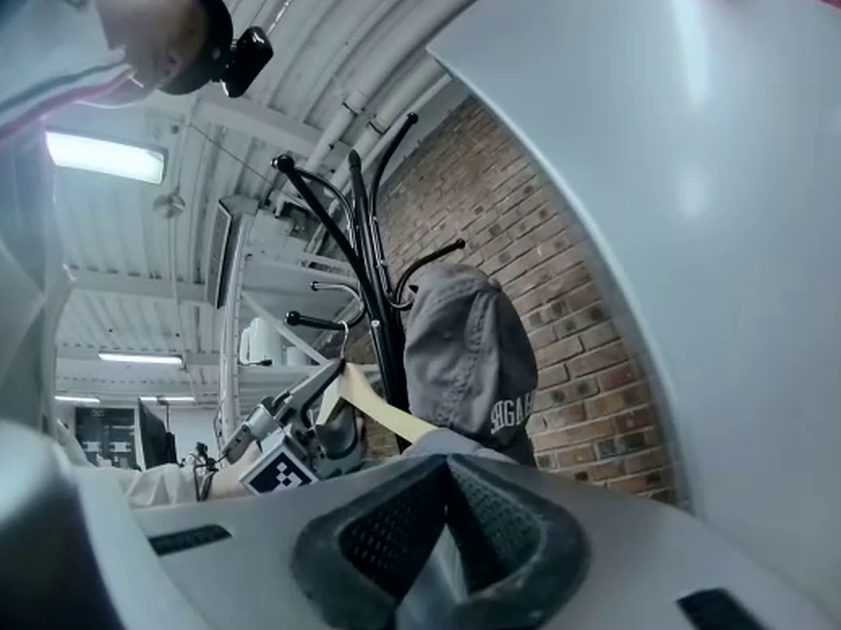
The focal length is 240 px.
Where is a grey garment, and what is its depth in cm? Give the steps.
Location: (467, 357)
Endpoints: (403, 359), (536, 364)
Apparent size = sqrt((536 - 403)**2 + (364 - 359)**2) = 133 px
Physical size ~ 12.7 cm
Depth = focal length * physical size / apparent size = 240 * 12.7 / 133 = 22.9 cm
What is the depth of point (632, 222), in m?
0.111
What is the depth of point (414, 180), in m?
1.145
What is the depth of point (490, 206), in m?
0.843
